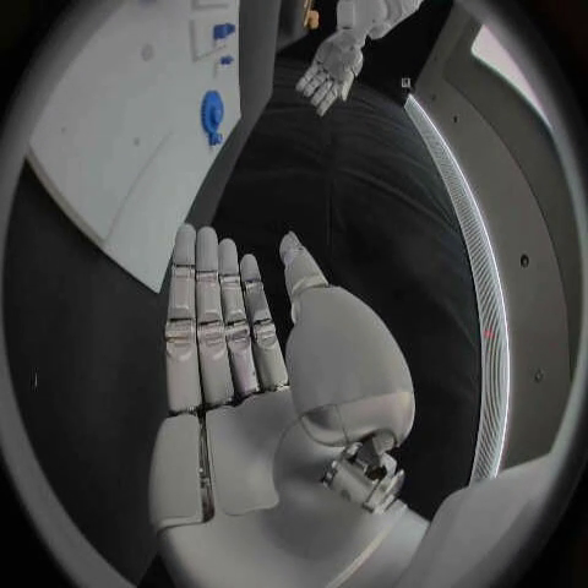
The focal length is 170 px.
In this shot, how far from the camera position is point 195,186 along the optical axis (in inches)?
9.01

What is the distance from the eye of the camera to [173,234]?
0.671ft

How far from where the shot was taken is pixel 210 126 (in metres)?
0.208

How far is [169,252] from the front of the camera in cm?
20.3
